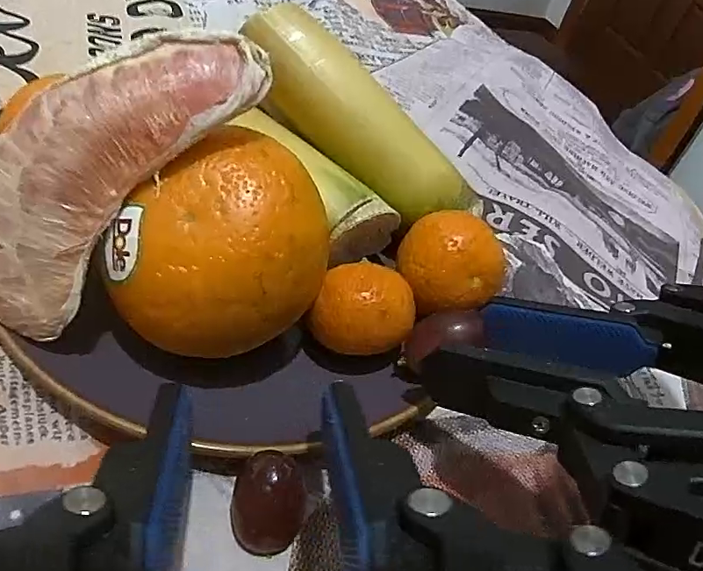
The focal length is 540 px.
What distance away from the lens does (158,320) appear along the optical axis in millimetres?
130

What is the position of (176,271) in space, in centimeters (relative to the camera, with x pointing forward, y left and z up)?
(12.5, 4.2, 0.3)

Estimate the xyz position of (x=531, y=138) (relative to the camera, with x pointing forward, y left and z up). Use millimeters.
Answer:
(315, -114, 89)

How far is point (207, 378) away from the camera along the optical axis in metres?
0.155

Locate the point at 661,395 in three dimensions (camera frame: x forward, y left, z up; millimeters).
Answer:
(199, -133, -46)

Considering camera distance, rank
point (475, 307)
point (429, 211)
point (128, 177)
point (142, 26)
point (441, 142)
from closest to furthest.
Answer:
point (128, 177) < point (475, 307) < point (429, 211) < point (441, 142) < point (142, 26)

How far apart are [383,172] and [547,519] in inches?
5.18

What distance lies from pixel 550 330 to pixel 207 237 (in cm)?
10.1

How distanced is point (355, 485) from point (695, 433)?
6.9cm

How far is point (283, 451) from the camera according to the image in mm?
134

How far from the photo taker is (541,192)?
0.898 ft

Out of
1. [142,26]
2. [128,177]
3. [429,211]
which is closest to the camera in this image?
[128,177]

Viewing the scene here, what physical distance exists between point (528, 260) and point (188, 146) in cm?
15.7

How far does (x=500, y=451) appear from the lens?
0.166 metres

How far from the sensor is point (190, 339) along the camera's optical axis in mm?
134

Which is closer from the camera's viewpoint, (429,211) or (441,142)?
(429,211)

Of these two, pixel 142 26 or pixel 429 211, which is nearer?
pixel 429 211

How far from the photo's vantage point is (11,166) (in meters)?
0.115

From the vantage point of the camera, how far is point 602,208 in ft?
1.006

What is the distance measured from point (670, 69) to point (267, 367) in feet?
6.983

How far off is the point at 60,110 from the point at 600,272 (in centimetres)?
23.5

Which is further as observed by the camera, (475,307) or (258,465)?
(475,307)

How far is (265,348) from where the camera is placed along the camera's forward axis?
0.557ft
